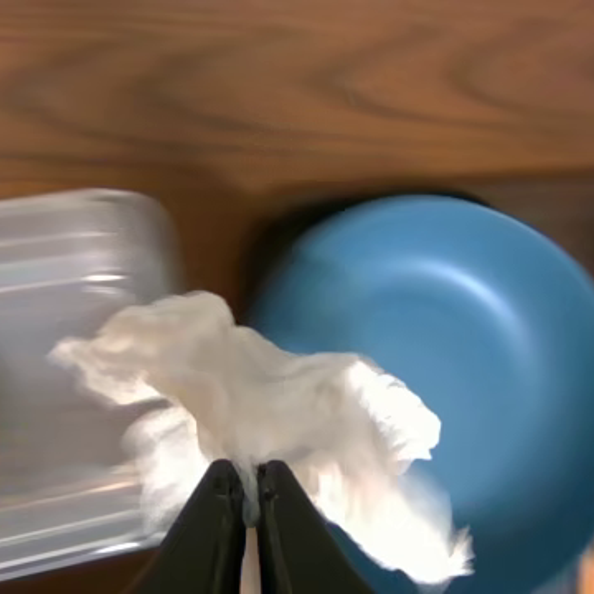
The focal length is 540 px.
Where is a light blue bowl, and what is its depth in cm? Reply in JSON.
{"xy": [424, 286], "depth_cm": 31.4}
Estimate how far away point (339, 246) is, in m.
0.286
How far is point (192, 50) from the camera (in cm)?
33.9
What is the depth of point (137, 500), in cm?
28.2
